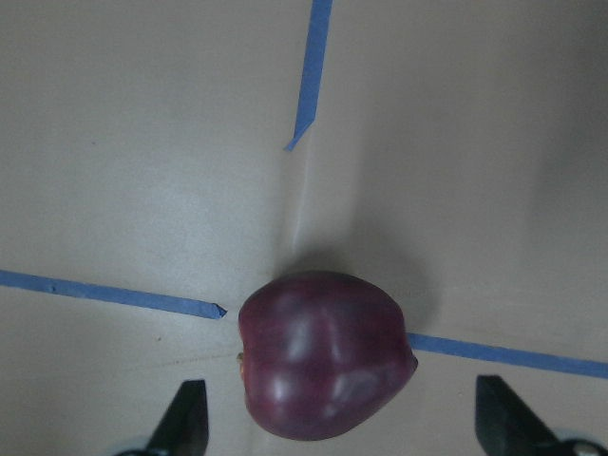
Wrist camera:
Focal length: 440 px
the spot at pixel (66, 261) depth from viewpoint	26 cm.
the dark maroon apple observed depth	19 cm.
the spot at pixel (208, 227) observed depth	25 cm.
